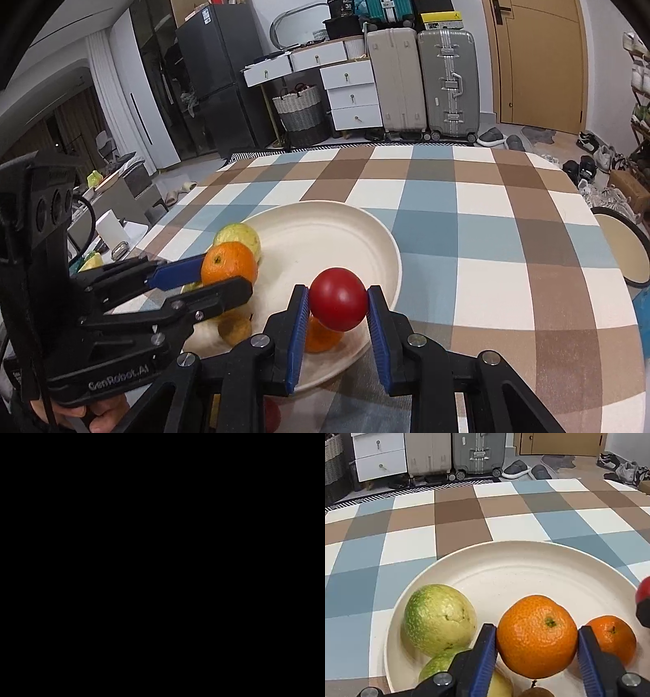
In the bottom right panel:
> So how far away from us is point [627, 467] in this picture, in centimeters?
~187.8 cm.
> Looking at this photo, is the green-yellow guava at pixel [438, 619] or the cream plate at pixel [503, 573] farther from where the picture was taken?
The cream plate.
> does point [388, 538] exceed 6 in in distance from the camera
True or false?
True.
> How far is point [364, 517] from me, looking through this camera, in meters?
~0.399 m.
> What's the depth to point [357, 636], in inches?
~8.7 in.
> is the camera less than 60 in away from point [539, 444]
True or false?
False.
